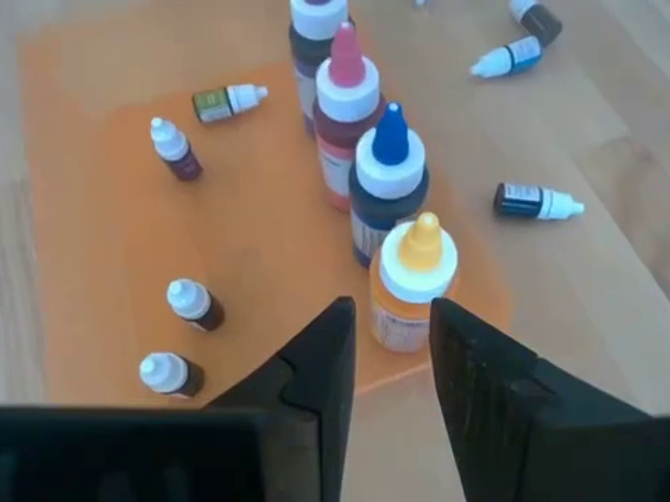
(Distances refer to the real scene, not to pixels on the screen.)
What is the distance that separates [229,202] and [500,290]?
16.9cm

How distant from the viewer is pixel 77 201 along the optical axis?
293 millimetres

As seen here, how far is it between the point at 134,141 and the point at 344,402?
28.5cm

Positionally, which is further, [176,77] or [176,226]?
[176,77]

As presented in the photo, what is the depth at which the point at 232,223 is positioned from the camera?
0.912 feet

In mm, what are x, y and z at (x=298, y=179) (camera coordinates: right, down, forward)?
(-23, -45, 288)

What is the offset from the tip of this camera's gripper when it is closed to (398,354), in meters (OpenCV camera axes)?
(0.019, 0.037, 0.131)

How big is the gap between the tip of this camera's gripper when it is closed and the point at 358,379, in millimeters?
137

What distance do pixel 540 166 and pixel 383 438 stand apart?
0.620 ft

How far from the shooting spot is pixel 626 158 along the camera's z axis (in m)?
0.278

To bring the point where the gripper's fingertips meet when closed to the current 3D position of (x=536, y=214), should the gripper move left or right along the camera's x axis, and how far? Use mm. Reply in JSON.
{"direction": "right", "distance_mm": 101}

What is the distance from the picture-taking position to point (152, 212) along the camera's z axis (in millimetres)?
285

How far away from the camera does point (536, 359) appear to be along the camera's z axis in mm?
73

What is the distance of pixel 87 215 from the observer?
0.288 m

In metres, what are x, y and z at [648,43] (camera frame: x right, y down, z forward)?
(0.225, -0.149, 0.313)

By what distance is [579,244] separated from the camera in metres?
0.257

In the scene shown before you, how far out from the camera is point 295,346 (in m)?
0.078

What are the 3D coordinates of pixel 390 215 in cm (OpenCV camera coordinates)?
(2.3, -1.5, 19.1)

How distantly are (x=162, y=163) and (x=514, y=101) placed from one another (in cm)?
23.8

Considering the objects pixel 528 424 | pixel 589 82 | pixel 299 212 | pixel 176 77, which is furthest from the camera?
pixel 176 77

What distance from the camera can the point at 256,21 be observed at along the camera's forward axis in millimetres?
346

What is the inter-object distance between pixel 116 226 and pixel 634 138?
33.2cm

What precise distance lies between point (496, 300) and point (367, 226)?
3.66 inches

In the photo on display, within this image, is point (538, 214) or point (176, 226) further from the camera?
point (176, 226)

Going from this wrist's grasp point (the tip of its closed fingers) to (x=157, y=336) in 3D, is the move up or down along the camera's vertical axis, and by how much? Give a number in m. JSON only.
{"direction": "down", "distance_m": 0.029}

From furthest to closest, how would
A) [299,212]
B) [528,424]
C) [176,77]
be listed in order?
[176,77], [299,212], [528,424]

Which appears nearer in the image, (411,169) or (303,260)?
(411,169)
